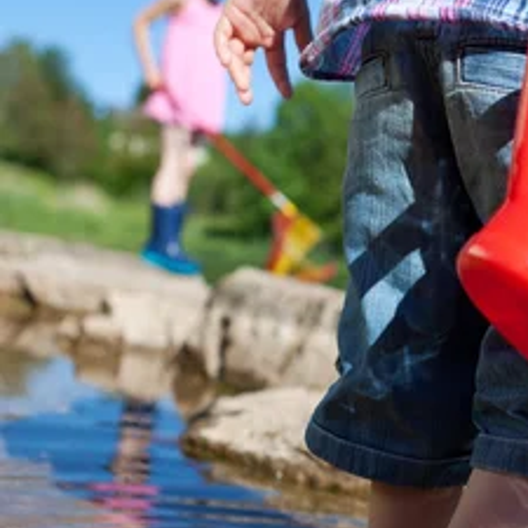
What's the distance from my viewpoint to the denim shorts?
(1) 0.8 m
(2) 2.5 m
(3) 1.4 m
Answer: 3
